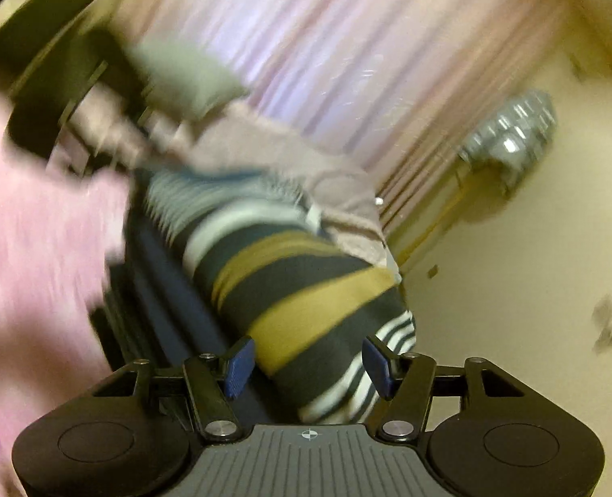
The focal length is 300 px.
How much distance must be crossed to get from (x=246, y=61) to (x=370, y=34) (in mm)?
714

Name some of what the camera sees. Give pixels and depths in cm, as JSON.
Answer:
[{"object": "pale pink garment", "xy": [294, 160], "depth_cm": 76.1}]

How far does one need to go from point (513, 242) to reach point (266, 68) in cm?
167.3

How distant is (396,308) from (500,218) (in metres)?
1.672

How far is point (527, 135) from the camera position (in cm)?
119.8

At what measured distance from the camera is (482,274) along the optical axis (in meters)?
1.478

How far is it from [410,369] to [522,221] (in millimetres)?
1737

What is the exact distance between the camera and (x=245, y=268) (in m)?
0.219

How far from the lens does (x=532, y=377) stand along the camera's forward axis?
0.860 metres

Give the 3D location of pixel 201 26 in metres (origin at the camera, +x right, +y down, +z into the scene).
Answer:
(-0.606, -1.316, 1.333)

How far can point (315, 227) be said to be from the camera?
307 mm

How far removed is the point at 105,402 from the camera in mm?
53

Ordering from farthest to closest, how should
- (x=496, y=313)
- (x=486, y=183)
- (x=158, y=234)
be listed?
(x=486, y=183), (x=496, y=313), (x=158, y=234)

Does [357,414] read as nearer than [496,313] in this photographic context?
Yes

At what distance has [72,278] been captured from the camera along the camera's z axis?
16.49 inches

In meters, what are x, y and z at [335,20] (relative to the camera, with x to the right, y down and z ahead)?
(0.164, -1.258, 1.296)

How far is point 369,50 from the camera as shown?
1379 mm

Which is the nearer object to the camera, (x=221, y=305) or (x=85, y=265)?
(x=221, y=305)
